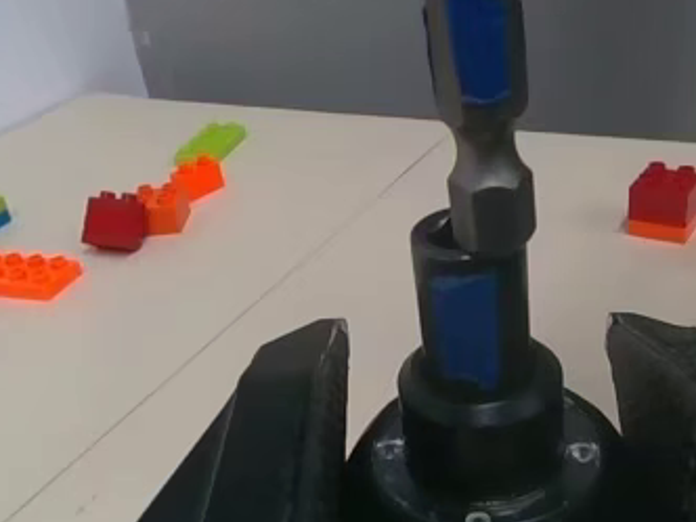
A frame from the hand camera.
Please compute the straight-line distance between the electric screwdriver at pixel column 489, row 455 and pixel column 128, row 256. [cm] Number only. 40.8
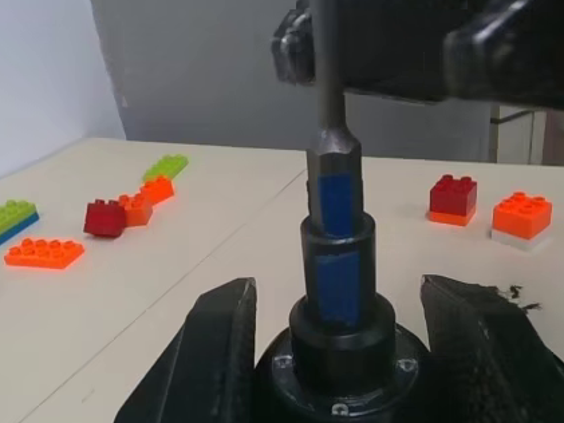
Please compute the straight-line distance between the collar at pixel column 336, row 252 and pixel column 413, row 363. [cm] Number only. 2.2
